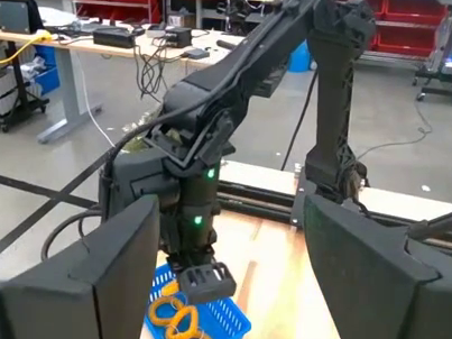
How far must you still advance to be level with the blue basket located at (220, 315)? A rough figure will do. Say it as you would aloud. Thirty centimetres
